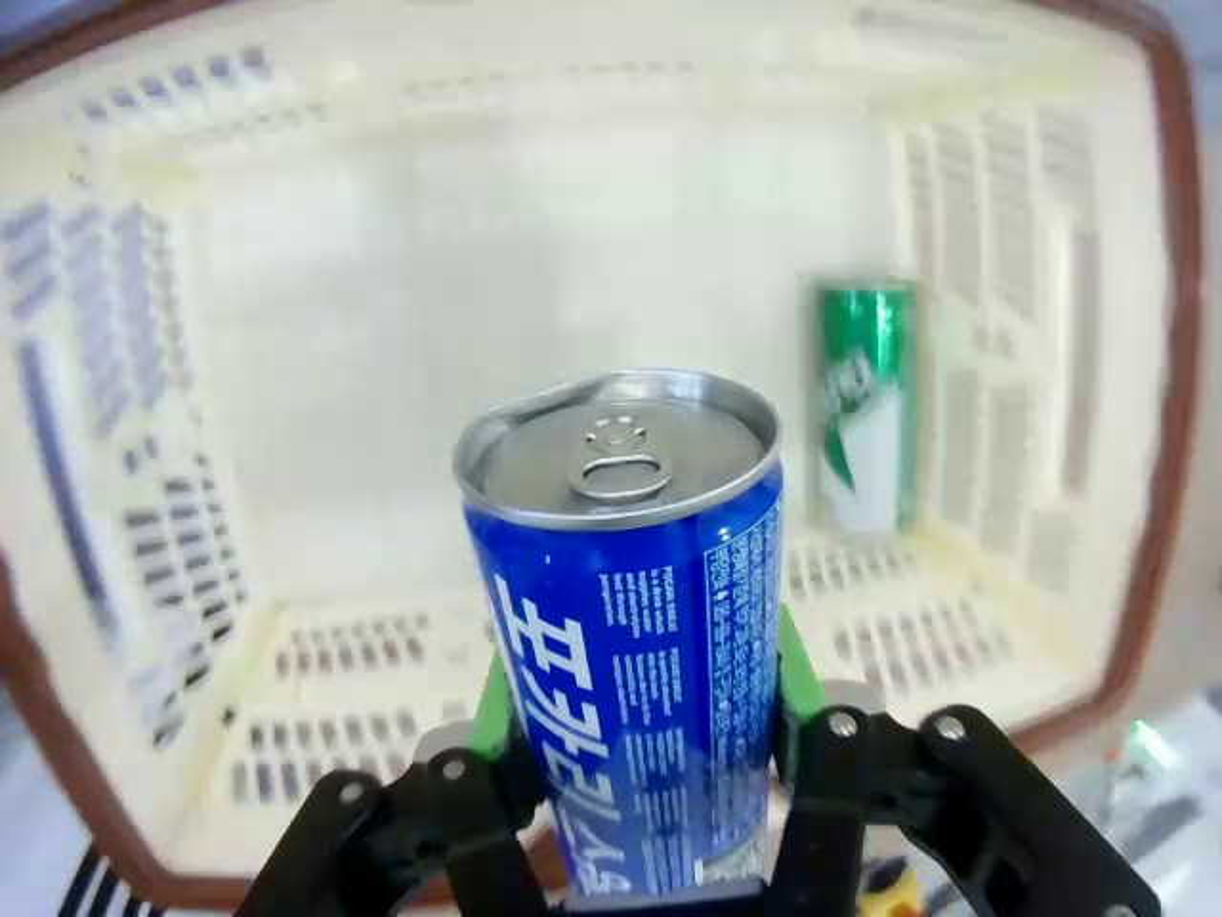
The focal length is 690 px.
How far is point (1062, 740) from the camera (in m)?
0.215
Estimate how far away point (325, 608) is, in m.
0.352
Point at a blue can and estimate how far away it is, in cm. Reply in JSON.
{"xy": [627, 631], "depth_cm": 9.1}
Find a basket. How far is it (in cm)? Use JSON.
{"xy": [535, 249], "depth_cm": 32.2}
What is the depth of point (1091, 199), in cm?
19.5
